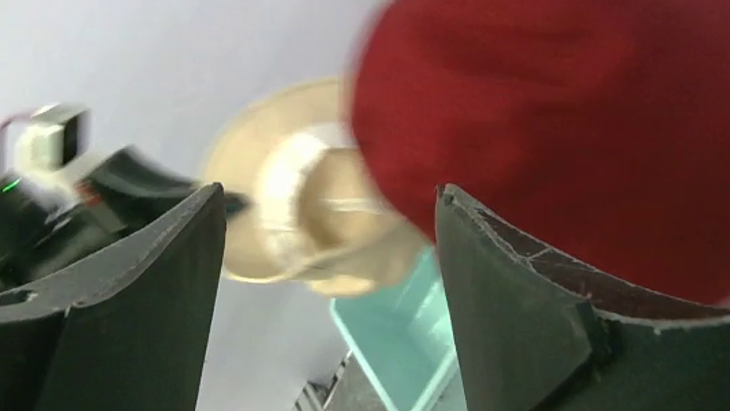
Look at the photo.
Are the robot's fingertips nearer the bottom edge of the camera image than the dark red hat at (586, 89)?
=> yes
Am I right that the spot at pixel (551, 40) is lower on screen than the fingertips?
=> no
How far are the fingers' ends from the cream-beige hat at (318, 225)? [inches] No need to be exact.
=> ~12 inches
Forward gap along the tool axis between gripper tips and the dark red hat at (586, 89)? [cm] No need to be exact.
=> ~6 centimetres
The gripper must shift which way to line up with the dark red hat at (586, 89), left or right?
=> right
